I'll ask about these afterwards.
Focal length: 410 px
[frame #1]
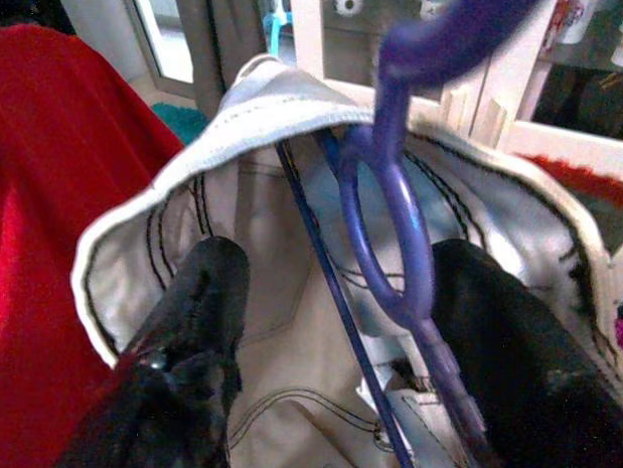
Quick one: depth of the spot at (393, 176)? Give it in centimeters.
6.9
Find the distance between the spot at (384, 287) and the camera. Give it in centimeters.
9.3
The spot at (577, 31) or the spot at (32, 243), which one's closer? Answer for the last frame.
spot at (32, 243)
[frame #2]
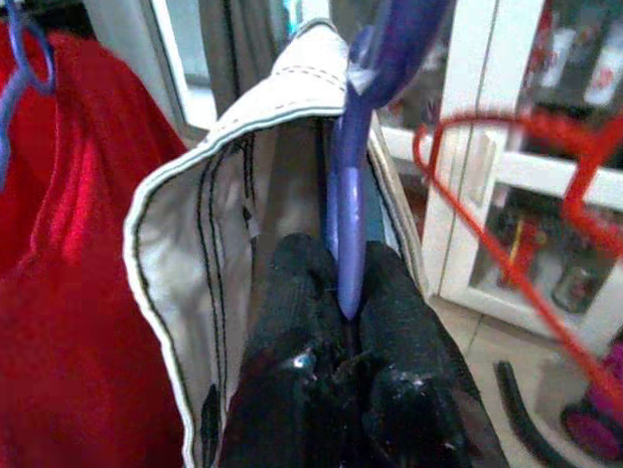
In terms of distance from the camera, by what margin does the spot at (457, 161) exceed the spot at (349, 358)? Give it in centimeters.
70.3
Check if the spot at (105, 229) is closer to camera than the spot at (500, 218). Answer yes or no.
Yes.
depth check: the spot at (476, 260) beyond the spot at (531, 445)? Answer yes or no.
Yes.
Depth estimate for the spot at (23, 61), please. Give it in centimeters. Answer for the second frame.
22.2
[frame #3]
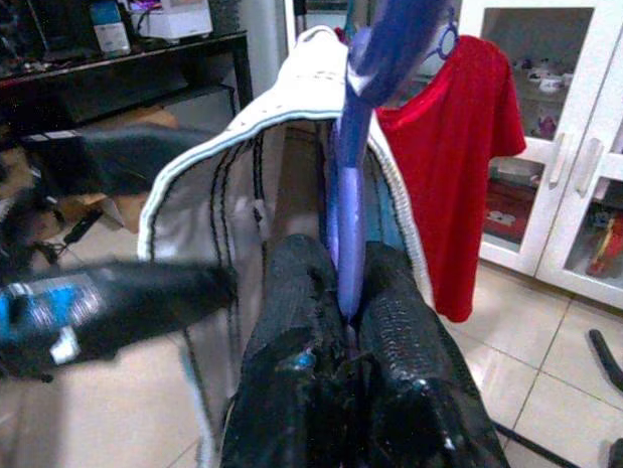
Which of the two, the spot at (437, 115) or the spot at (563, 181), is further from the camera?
spot at (563, 181)
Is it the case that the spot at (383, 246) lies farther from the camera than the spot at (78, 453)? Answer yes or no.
No.
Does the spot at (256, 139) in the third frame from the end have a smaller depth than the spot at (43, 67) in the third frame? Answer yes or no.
Yes.
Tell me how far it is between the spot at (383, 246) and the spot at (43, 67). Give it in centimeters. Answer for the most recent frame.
152.1
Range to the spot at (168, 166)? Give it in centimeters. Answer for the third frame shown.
10.5
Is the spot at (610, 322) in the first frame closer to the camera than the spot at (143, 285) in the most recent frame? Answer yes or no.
Yes.
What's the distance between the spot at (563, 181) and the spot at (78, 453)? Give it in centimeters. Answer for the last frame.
131.5
